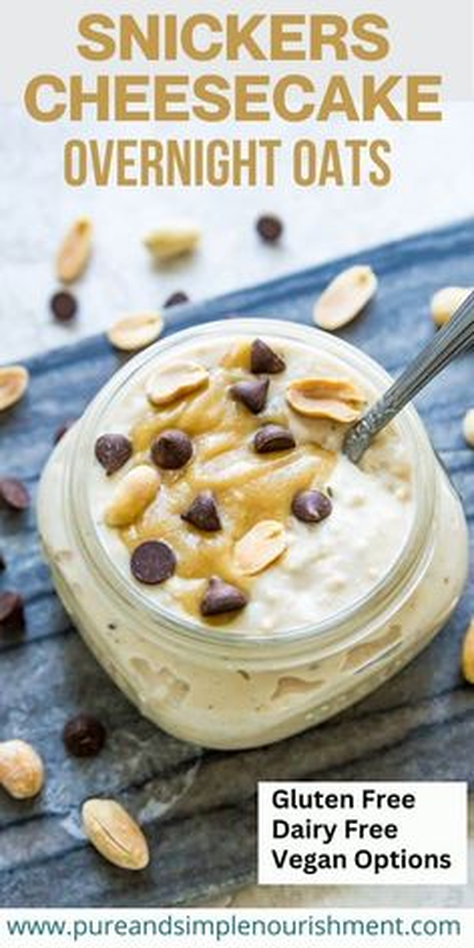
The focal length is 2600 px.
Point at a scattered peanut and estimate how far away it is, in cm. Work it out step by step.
Location: (326, 398)
Edges: (288, 392), (362, 404)
Apparent size = sqrt((362 - 288)^2 + (404 - 392)^2) = 75 px
True size ≈ 1.6 cm
Distance = focal length * true size / apparent size = 2600 * 1.6 / 75 = 55.5 cm
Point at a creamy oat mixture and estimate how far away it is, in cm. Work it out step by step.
Location: (248, 487)
Edges: (99, 434), (404, 539)
Apparent size = sqrt((404 - 99)^2 + (539 - 434)^2) = 323 px
True size ≈ 6.8 cm
Distance = focal length * true size / apparent size = 2600 * 6.8 / 323 = 54.7 cm
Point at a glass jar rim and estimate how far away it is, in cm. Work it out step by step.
Location: (286, 635)
Edges: (69, 475), (430, 515)
Apparent size = sqrt((430 - 69)^2 + (515 - 475)^2) = 363 px
True size ≈ 7.7 cm
Distance = focal length * true size / apparent size = 2600 * 7.7 / 363 = 55.2 cm
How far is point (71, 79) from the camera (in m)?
0.647
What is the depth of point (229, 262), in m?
0.636
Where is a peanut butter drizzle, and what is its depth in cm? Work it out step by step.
Location: (223, 477)
Edges: (179, 603), (244, 350)
Apparent size = sqrt((244 - 179)^2 + (603 - 350)^2) = 261 px
True size ≈ 5.5 cm
Distance = focal length * true size / apparent size = 2600 * 5.5 / 261 = 54.8 cm
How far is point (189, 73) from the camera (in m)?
0.652
